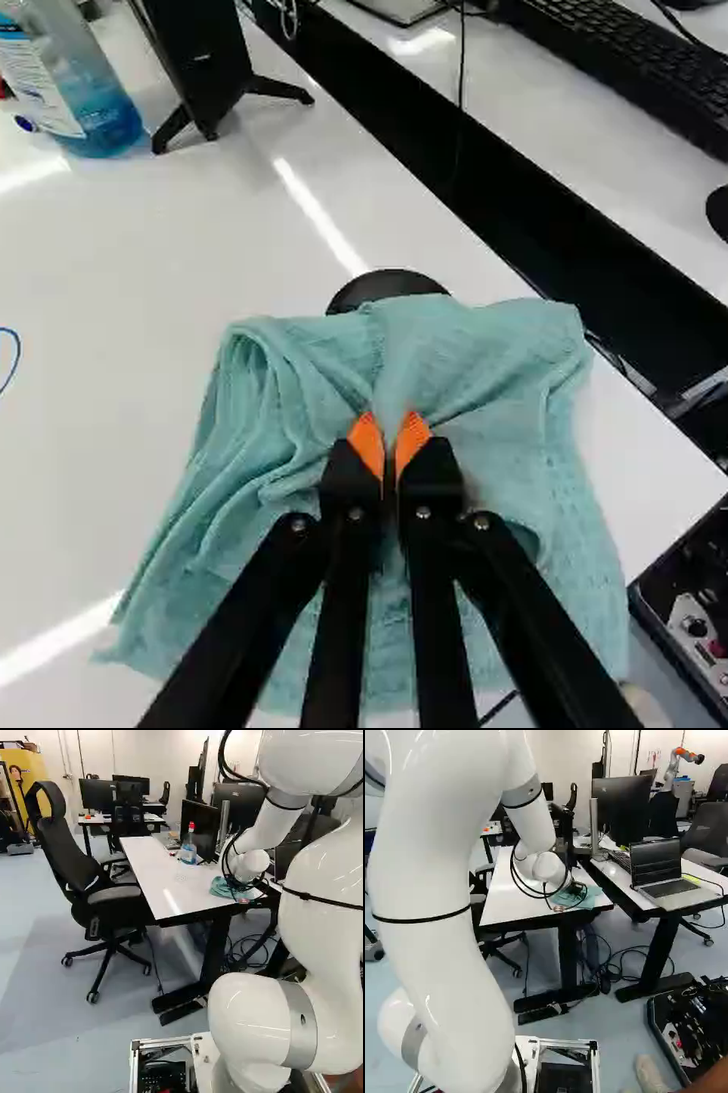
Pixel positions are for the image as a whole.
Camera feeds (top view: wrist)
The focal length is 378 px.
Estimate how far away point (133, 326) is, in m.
0.248
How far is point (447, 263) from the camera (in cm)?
27.1
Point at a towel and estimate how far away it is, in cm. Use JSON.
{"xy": [295, 398], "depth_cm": 20.5}
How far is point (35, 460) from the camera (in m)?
0.207
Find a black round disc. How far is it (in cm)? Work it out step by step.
Location: (386, 290)
Opposite edges: (333, 296), (433, 278)
Span in pixels = sqrt((433 - 333)^2 + (296 - 278)^2) = 102 px
Physical span: about 7.0 cm
Distance = focal length * physical span / span in pixels = 378 * 7.0 / 102 = 25.9 cm
